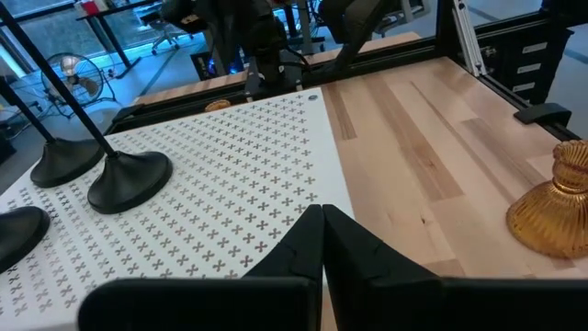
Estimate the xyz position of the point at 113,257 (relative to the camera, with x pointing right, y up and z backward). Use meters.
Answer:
(-0.121, -0.059, -0.196)

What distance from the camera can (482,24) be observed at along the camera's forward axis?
0.66m

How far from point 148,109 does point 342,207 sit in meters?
0.70

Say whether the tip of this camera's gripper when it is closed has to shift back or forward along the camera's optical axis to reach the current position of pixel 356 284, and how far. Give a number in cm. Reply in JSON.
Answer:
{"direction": "back", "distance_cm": 4.4}

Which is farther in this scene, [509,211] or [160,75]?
[160,75]

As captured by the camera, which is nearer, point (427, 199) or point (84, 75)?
point (427, 199)

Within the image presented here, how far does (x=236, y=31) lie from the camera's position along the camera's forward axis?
0.39 m

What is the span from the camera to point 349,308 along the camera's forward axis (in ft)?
0.23

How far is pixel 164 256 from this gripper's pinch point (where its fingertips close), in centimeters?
12.6

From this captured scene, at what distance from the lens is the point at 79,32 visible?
4.26 meters

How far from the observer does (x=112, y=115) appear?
3350 mm

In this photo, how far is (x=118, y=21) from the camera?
4432 mm

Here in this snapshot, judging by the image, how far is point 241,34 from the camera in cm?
40.2

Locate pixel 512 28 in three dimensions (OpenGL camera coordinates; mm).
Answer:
(449, 291, -611)

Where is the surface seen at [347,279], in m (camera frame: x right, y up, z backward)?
(0.013, -0.027, -0.072)

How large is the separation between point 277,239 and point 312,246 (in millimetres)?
108

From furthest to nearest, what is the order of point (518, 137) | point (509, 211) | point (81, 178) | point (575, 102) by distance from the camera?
point (575, 102), point (518, 137), point (509, 211), point (81, 178)

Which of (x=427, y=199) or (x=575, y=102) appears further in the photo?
(x=575, y=102)

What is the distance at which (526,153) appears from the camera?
37.4 cm

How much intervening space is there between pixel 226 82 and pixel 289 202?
26.15 inches

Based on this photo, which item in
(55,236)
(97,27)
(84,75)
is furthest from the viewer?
(97,27)

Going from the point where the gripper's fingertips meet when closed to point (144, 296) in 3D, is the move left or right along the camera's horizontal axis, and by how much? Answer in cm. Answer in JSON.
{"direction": "left", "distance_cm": 2.8}

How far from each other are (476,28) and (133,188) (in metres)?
0.75

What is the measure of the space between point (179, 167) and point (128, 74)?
5025mm

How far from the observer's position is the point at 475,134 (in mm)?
423

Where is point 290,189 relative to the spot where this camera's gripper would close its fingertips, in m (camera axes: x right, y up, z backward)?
(-0.014, 0.005, -0.097)

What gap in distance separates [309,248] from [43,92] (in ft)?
17.40
